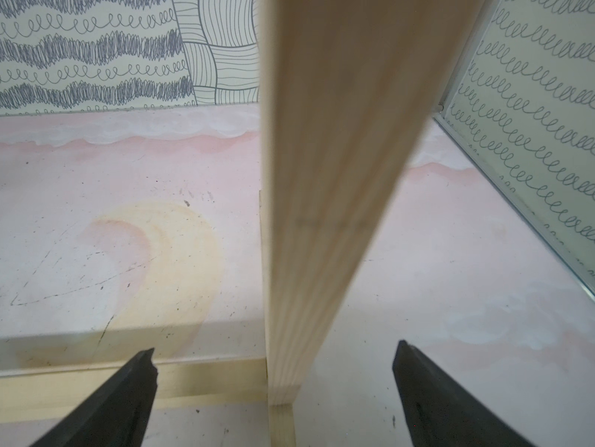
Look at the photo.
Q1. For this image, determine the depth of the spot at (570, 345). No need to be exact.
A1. 18 centimeters.

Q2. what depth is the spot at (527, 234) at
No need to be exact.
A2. 24 centimeters.

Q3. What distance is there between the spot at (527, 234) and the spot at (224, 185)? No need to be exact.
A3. 28 centimeters.

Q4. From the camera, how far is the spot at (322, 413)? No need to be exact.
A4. 14 centimeters.

